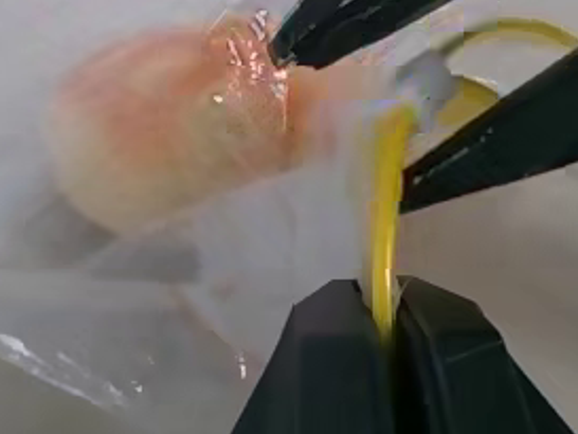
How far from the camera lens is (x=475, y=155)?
0.119 meters

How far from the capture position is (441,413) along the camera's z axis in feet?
0.224

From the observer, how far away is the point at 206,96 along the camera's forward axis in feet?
0.598

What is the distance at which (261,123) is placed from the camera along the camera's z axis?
0.578 feet

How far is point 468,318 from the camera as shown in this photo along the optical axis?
0.258ft

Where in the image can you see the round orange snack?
[170, 121]

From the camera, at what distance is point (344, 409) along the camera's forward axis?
2.72 inches

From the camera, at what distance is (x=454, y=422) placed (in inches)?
2.64
